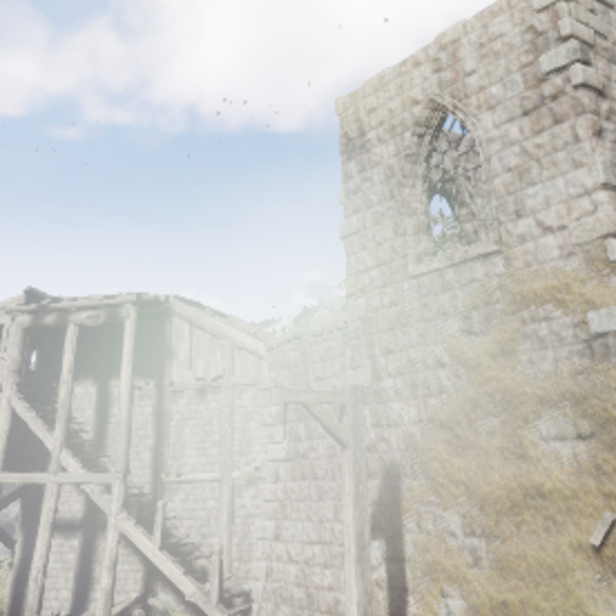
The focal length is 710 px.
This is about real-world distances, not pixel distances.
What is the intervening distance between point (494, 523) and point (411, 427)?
2129mm

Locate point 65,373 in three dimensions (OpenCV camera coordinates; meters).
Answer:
(-8.00, 1.94, 24.99)

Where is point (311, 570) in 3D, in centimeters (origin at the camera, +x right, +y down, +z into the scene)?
(11, 536, 1695)

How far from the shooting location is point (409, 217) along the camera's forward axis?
13379 millimetres

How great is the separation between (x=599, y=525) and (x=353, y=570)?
3504 millimetres

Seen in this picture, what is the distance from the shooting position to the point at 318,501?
17.0 metres

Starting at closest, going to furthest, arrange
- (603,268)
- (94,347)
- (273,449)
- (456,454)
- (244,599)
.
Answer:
(603,268)
(456,454)
(273,449)
(244,599)
(94,347)

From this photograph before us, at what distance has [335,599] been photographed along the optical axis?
16217mm

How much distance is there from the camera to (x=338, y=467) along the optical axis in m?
16.5

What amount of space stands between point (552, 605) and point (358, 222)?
7.27 m

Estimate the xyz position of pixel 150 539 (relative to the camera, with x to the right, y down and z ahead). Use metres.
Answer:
(-4.54, 6.40, 22.98)

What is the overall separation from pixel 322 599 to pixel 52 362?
15.3 meters

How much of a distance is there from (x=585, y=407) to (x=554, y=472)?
104 centimetres

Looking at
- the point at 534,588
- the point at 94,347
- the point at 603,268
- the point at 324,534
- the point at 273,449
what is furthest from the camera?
the point at 94,347

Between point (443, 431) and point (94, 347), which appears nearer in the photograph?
point (443, 431)

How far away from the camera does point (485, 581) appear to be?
454 inches

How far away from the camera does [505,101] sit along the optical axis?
38.4 ft

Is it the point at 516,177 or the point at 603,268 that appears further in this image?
the point at 516,177

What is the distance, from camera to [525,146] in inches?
445

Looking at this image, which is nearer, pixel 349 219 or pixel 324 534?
pixel 349 219

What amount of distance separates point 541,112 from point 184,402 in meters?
17.9

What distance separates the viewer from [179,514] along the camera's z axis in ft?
82.1

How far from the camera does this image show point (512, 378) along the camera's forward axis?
11.3 m
